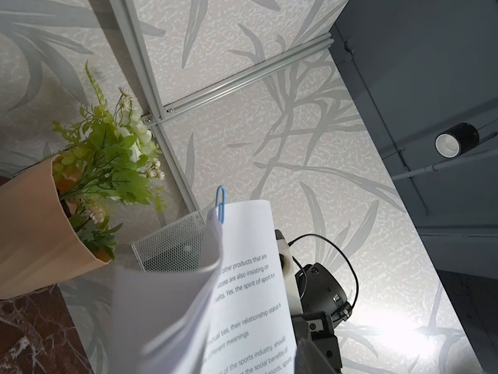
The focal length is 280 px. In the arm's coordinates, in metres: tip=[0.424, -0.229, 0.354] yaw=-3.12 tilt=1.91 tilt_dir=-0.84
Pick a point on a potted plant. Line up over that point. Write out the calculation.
Potted plant: at (36, 234)
Going straight down, the gripper lands: left of the image
Gap right in the image: about -0.212 m (as if seen from straight overhead; perspective puts the point's pixel right of the landing spot)
Gap up in the image: about 0.303 m
Image right, in the arm's axes = (cos(yaw), sin(yaw)) = (cos(-3.12), sin(-3.12)) = (-1.000, -0.022)
Image up, in the arm's axes = (-sin(yaw), cos(yaw)) = (0.022, -1.000)
Move = gap right * image right + gap up * image up = -0.212 * (-1.000, -0.022) + 0.303 * (0.022, -1.000) = (0.219, -0.298) m
Target = tip + move = (0.424, -0.229) + (0.219, -0.298) = (0.643, -0.527) m
Length of the move = sqrt(0.219^2 + (-0.298)^2) = 0.370 m
Already lined up (within 0.02 m)? 0.370 >= 0.02, so no
